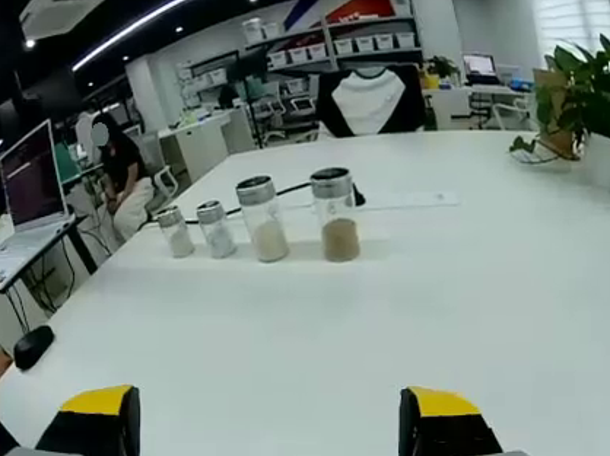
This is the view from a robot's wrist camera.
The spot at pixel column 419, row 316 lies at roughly 0.312 meters from the camera.
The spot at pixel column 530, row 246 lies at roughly 0.369 meters from the camera.
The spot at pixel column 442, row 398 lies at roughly 0.089 meters from the camera.
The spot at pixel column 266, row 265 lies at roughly 0.458 meters from the camera.
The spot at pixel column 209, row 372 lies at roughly 0.292 meters from the camera.
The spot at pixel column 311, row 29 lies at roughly 4.207 meters from the camera.
